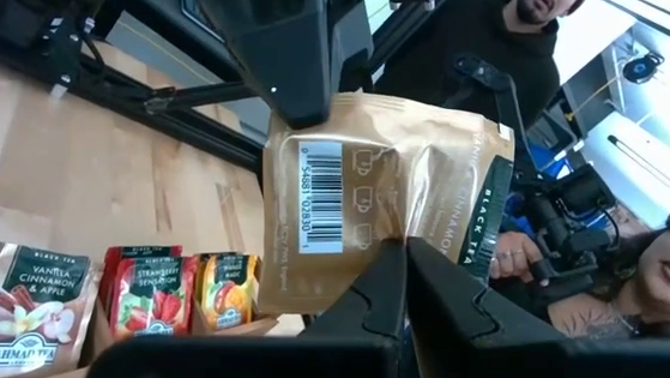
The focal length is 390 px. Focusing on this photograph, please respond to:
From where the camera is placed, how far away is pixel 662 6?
302.4 cm

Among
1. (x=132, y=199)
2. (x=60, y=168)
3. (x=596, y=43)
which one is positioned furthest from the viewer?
(x=596, y=43)

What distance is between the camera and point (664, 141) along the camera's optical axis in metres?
3.423

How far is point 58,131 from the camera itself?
429 millimetres

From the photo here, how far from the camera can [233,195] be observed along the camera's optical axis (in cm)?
58.8

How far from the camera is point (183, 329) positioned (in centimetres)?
32.1

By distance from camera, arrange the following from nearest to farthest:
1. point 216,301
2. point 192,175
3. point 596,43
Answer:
point 216,301 < point 192,175 < point 596,43

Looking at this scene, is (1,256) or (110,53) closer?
(1,256)

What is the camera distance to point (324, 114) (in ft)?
0.378

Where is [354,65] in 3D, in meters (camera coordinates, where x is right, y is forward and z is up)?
(0.009, 0.170, 0.054)

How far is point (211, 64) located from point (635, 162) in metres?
4.094

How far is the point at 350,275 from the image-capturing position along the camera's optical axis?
10.8cm

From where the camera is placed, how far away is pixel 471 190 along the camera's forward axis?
11.6 cm

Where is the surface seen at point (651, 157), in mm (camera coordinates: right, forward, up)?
(2945, 3408, 289)

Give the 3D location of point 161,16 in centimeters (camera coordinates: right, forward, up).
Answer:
(-31.5, 71.7, 31.4)

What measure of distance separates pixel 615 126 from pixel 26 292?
4.538 metres

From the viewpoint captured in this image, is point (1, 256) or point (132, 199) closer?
point (1, 256)

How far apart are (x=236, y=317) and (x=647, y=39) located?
4.460 metres

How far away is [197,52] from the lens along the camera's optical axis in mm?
773

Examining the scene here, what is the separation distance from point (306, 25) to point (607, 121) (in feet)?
14.818

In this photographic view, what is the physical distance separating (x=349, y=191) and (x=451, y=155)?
33mm

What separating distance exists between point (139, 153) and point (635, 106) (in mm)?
4438

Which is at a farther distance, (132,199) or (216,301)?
(132,199)
